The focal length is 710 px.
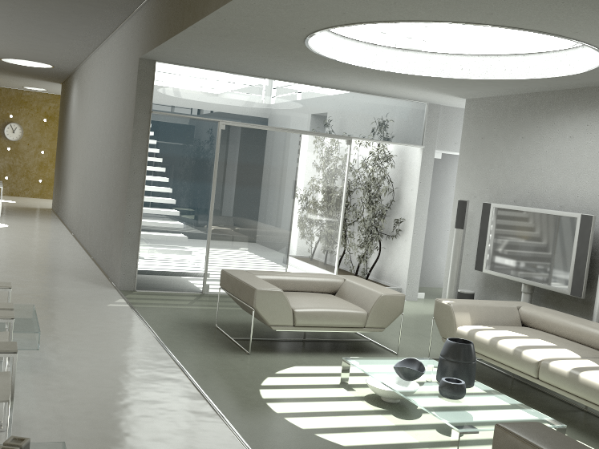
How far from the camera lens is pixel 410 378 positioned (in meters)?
4.95

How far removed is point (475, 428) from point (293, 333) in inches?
121

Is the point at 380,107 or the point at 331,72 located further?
the point at 380,107

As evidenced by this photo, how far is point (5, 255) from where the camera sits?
9936mm

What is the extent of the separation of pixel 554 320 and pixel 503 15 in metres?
2.81

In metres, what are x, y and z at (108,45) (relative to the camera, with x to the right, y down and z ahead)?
(-2.85, -2.68, 10.53)

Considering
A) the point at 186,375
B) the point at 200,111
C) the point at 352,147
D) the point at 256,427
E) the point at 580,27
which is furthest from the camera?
the point at 352,147

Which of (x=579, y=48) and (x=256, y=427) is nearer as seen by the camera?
(x=256, y=427)

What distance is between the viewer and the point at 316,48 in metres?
6.52

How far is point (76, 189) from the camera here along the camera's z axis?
524 inches

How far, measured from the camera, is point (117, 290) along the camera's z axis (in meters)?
8.22

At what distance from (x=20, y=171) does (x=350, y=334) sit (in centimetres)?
1733

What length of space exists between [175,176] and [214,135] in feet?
2.26

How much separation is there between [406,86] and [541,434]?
5.84 meters

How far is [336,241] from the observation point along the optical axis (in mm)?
9274

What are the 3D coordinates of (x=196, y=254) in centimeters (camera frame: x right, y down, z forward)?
(-125, 37, 860)

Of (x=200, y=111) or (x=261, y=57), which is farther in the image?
(x=200, y=111)

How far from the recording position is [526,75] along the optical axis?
6.91 m

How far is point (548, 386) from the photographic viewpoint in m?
5.18

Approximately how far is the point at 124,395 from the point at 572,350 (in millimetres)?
3404

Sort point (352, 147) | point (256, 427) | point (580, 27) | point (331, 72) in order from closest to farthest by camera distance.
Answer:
point (256, 427) < point (580, 27) < point (331, 72) < point (352, 147)

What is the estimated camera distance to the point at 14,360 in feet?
10.1

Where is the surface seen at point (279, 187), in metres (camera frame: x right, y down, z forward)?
(-0.25, -0.47, 8.88)
